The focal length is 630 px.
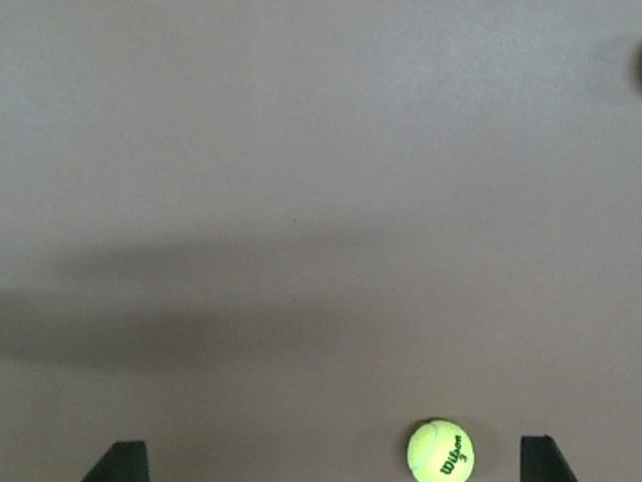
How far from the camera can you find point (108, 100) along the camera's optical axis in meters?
0.66

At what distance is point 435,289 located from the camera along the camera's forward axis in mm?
650

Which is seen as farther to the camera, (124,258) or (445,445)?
(124,258)

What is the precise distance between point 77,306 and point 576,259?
0.53 m

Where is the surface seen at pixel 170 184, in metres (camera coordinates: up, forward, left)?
(0.058, 0.663, 0.154)

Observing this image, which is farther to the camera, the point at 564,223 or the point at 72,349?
the point at 72,349

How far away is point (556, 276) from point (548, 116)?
163 millimetres

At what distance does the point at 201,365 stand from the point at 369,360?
0.592 feet

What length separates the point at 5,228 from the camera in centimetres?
69.2

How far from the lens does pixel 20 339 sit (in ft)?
2.34

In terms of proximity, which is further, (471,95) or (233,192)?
(233,192)

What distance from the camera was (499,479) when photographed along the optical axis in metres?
0.68

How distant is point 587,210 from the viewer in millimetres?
617

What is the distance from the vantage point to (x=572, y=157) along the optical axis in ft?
2.00

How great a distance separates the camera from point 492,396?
0.66 meters

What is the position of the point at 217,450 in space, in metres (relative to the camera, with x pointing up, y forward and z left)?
(-0.229, 0.711, 0.112)

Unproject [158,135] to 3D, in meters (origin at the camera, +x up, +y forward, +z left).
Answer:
(0.108, 0.656, 0.164)

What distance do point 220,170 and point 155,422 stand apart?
28.8 centimetres

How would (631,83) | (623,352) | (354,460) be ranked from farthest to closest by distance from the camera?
(354,460) → (623,352) → (631,83)

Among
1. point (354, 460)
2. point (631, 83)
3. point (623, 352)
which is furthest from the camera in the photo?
point (354, 460)

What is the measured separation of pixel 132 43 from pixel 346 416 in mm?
445

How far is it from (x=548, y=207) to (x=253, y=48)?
0.34 metres

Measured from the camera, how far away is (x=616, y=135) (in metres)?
0.60
